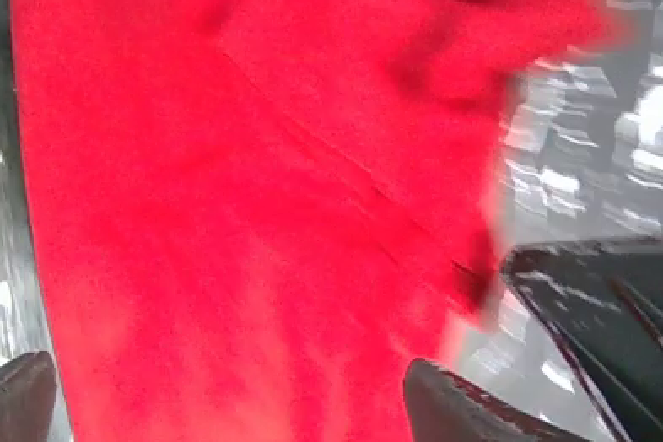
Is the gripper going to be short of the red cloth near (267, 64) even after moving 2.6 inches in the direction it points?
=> yes
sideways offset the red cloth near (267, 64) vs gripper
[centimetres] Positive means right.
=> +1.1
